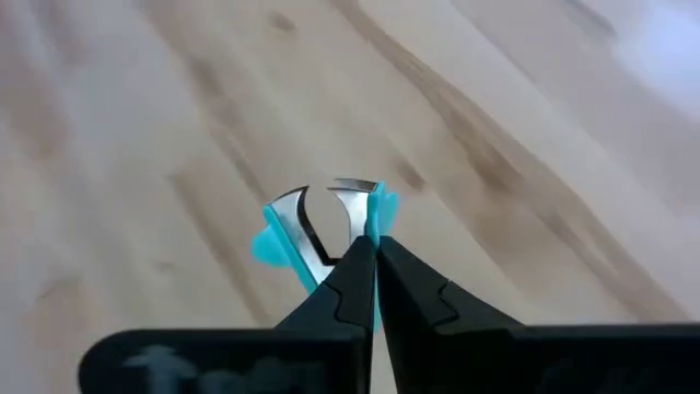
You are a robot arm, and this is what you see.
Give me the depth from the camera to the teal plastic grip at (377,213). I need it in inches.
Looks like 4.4 inches.
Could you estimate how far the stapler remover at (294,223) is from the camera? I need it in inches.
The depth is 4.9 inches.
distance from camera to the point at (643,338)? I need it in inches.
The point at (643,338) sits about 1.3 inches away.
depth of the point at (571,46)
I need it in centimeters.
It's roughly 21.4 centimeters from the lens.
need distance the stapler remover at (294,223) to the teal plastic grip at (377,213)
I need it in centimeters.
roughly 3.1 centimeters
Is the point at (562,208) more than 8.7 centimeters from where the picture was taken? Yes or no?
Yes.
